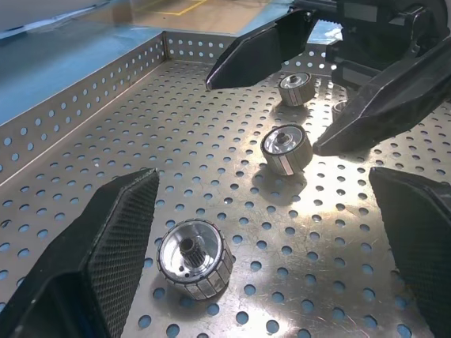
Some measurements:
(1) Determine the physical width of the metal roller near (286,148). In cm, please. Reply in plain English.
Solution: The estimated width of the metal roller near (286,148) is 3.3 centimeters.
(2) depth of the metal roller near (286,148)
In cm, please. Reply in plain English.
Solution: The camera is separated from the metal roller near (286,148) by 22.5 centimeters.
